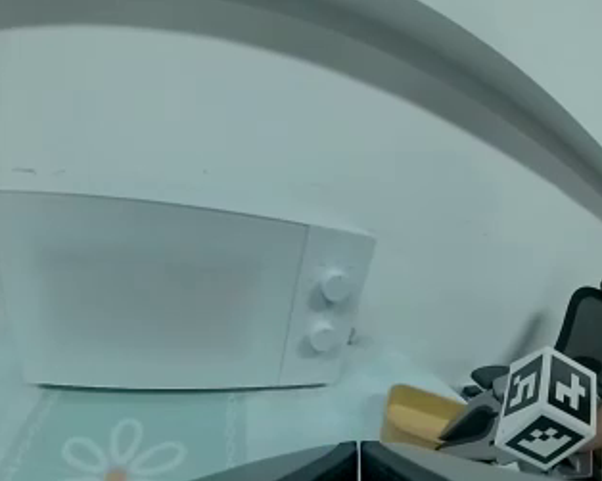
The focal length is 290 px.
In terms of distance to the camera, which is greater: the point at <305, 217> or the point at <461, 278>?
The point at <461, 278>
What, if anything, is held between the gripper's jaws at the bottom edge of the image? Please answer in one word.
Nothing
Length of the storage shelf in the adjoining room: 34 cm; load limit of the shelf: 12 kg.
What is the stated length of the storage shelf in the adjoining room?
The stated length of the storage shelf is 34 cm.
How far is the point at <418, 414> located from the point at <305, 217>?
349 mm
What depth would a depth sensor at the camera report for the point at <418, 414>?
374 mm
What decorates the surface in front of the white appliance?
A pale green covering with a white flower design lies in front of it.
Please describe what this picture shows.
A white microwave-like appliance with two round knobs stands against a pale wall, with a yellow object and a cube bearing black-and-white markers at the lower right.
